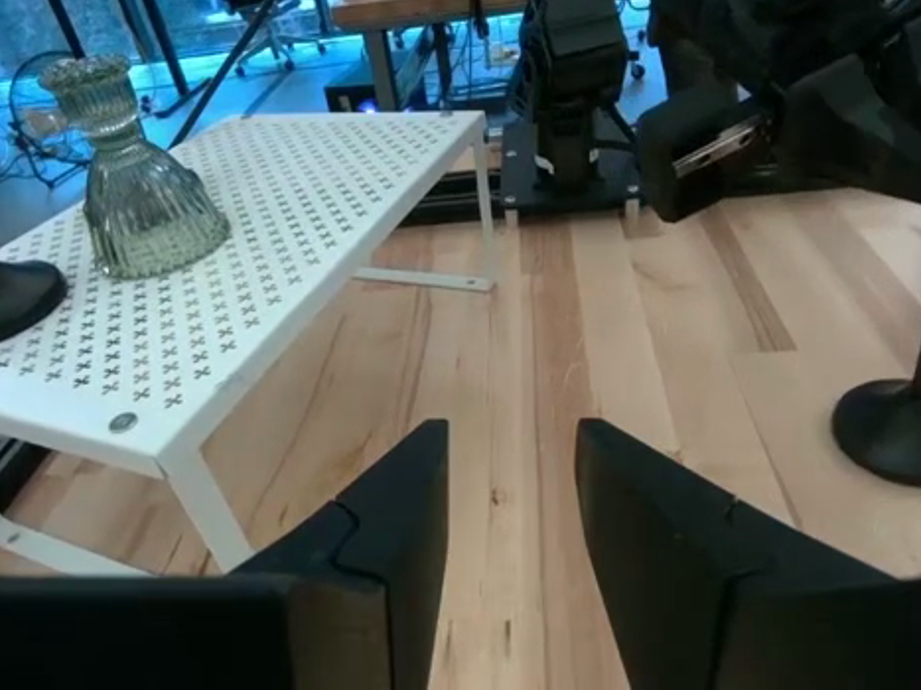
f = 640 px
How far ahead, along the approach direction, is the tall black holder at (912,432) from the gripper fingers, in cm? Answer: 18.7
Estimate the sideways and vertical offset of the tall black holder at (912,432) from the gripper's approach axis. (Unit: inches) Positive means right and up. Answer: (8.5, -3.8)
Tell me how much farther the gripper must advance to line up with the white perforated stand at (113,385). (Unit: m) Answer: 0.124
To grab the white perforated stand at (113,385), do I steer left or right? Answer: left
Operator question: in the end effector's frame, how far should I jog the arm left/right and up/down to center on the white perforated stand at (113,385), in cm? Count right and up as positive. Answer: (-14.2, -4.3)
